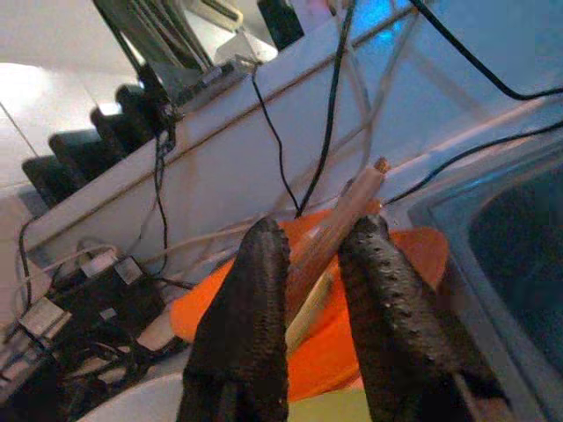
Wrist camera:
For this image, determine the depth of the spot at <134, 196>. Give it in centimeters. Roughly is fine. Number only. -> 55
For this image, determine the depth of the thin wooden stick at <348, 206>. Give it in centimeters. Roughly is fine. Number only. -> 10
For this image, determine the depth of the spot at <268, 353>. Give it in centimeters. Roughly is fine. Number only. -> 6
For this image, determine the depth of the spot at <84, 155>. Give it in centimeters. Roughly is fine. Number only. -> 61
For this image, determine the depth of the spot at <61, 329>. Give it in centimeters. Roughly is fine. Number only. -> 48
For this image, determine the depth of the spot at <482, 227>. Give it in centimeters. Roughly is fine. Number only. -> 32
